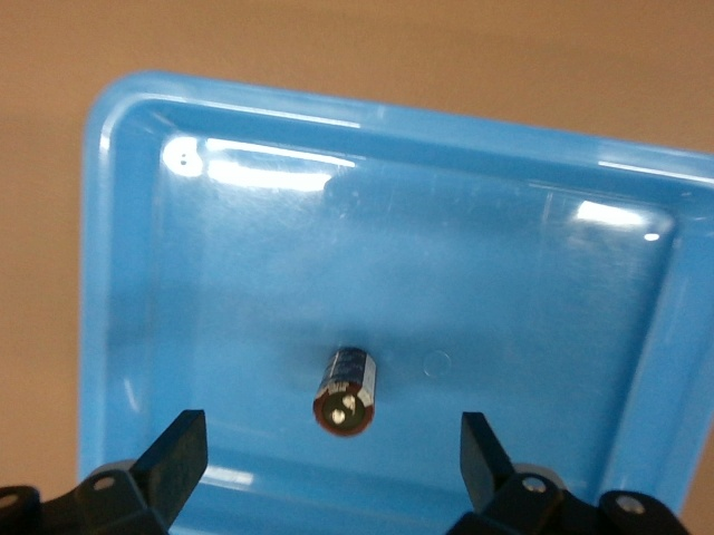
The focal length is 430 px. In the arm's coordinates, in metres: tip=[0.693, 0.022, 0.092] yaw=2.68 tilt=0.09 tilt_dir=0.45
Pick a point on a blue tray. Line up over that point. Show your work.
Blue tray: pixel (517, 270)
Spot straight below the gripper: (344, 385)
Gap right in the image: about 0.093 m
Gap up in the image: about 0.049 m
Image right, in the arm's axes = (cos(yaw), sin(yaw)) = (cos(2.68), sin(2.68)) = (-0.895, 0.445)
Image up, in the arm's axes = (-sin(yaw), cos(yaw)) = (-0.445, -0.895)
Move = gap right * image right + gap up * image up = 0.093 * (-0.895, 0.445) + 0.049 * (-0.445, -0.895) = (-0.105, -0.002) m
New position = tip + move = (0.693, 0.022) + (-0.105, -0.002) = (0.588, 0.020) m
Distance to move = sqrt((-0.105)^2 + (-0.002)^2) = 0.105 m
Lined up before the move (within 0.02 m)? 0.105 >= 0.02, so no
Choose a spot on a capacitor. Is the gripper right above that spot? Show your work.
Capacitor: pixel (343, 406)
Spot straight below the gripper: (344, 385)
Gap right in the image: about -0.001 m
Gap up in the image: about -0.009 m
Image right, in the arm's axes = (cos(yaw), sin(yaw)) = (cos(2.68), sin(2.68)) = (-0.895, 0.445)
Image up, in the arm's axes = (-sin(yaw), cos(yaw)) = (-0.445, -0.895)
Move = gap right * image right + gap up * image up = -0.001 * (-0.895, 0.445) + (-0.009) * (-0.445, -0.895) = (0.005, 0.008) m
New position = tip + move = (0.693, 0.022) + (0.005, 0.008) = (0.698, 0.030) m
Distance to move = sqrt(0.005^2 + 0.008^2) = 0.009 m
Lined up (within 0.02 m)? 0.009 < 0.02, so yes
